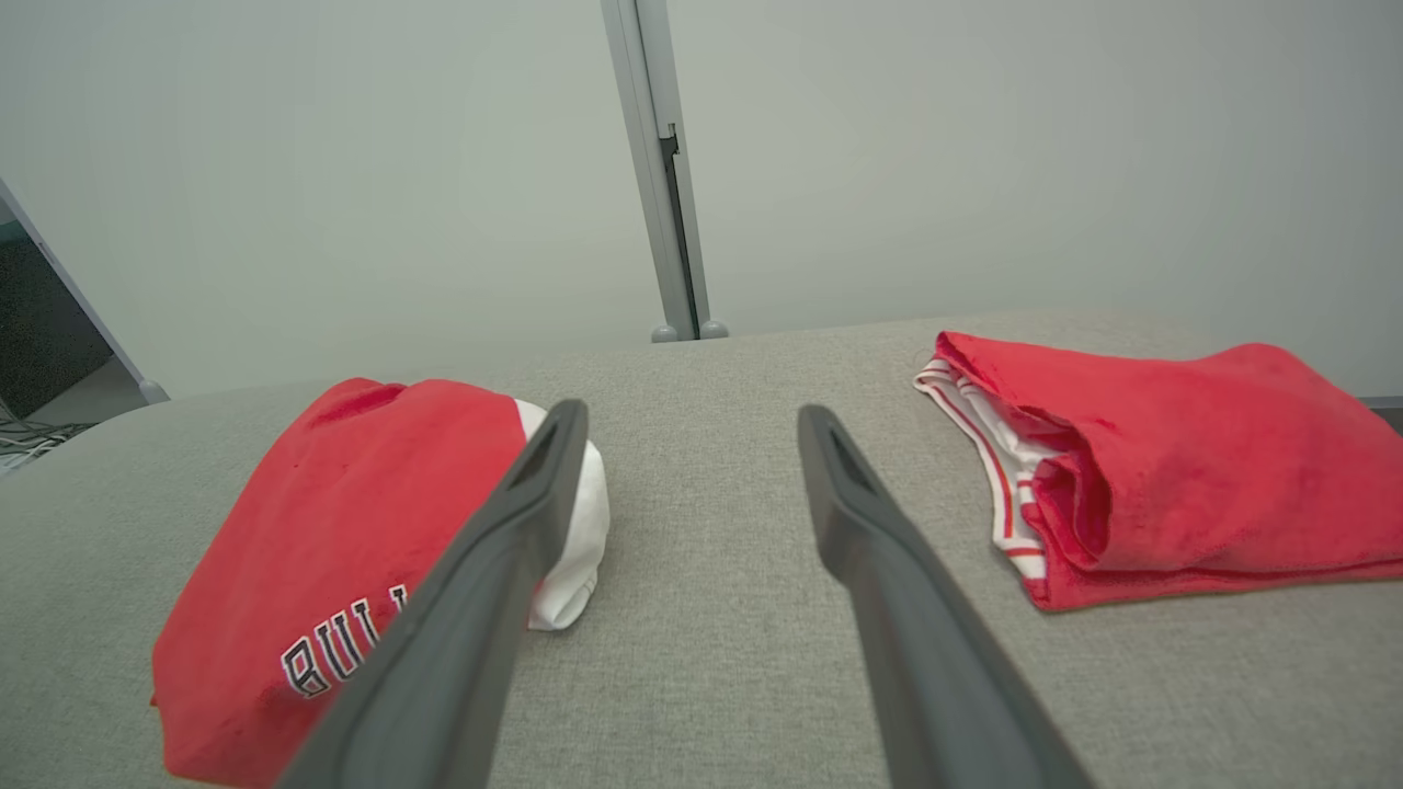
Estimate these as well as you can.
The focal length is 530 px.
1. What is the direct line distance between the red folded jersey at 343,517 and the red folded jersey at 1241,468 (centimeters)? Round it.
35
